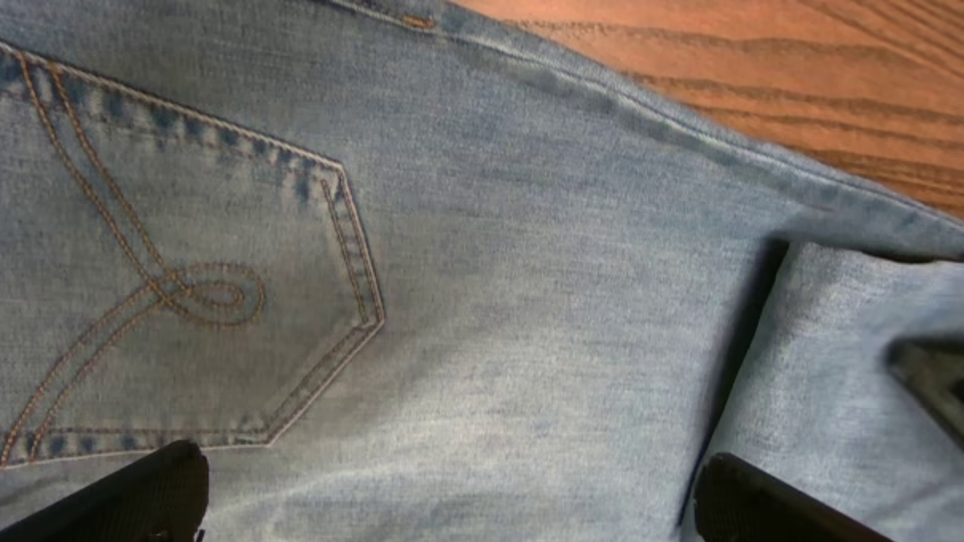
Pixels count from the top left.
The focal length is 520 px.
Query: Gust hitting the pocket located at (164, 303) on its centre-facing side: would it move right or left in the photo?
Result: left
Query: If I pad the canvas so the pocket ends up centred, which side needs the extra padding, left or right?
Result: left
